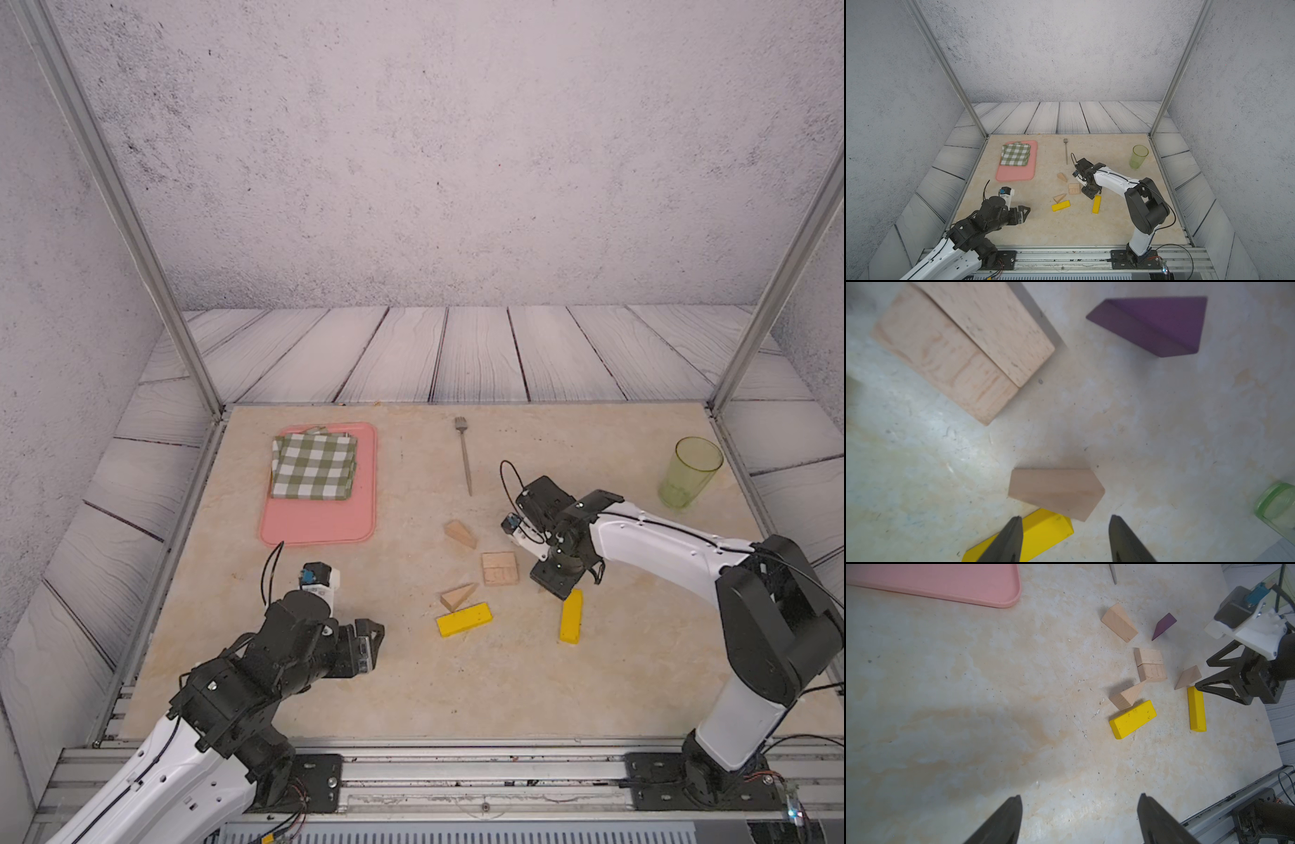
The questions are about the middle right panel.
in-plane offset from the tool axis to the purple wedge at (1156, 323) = 4.6 cm right / 9.6 cm up
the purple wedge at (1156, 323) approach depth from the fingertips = 3.3 cm
